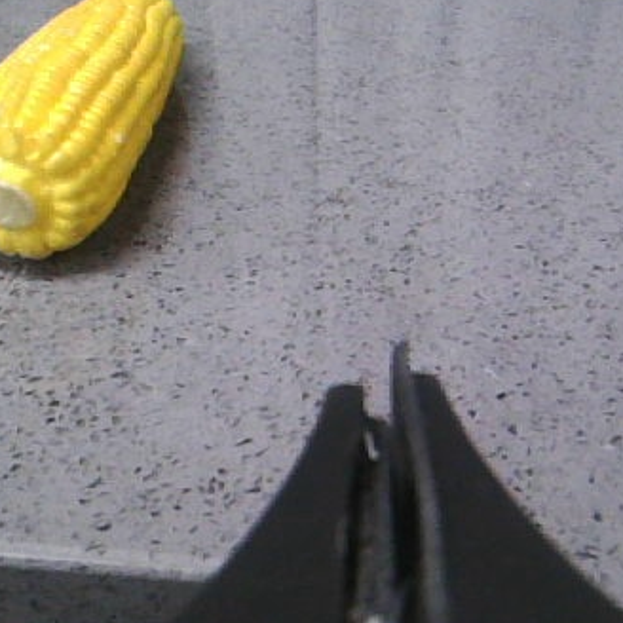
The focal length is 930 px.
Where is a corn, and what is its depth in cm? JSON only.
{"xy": [35, 152], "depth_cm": 24.9}
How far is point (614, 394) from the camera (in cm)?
22.9
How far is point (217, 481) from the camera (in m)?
0.202
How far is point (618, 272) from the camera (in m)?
0.275
